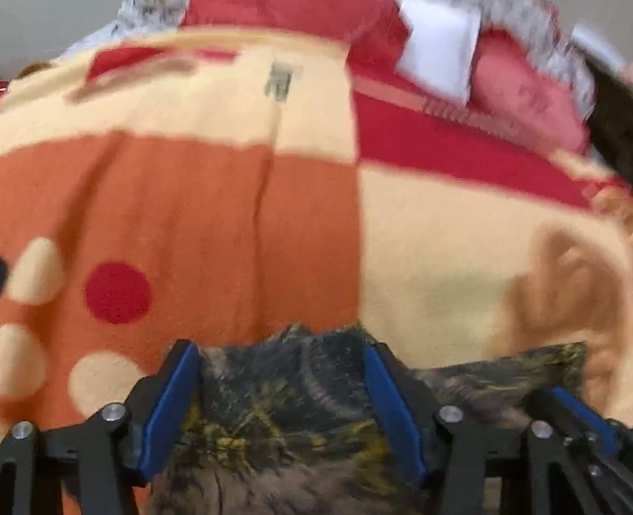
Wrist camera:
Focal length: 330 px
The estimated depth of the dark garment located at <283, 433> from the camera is 10 centimetres.
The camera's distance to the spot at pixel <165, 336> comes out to 12 centimetres.
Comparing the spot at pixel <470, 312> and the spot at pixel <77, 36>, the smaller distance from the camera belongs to the spot at pixel <470, 312>.
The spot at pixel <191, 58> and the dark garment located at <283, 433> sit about 27 centimetres from each other.
